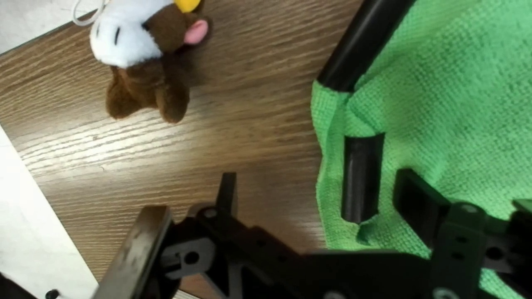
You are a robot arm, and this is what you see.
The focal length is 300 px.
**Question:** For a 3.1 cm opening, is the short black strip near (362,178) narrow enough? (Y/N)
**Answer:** Y

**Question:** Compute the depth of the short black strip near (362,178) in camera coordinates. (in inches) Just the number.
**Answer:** 6.1

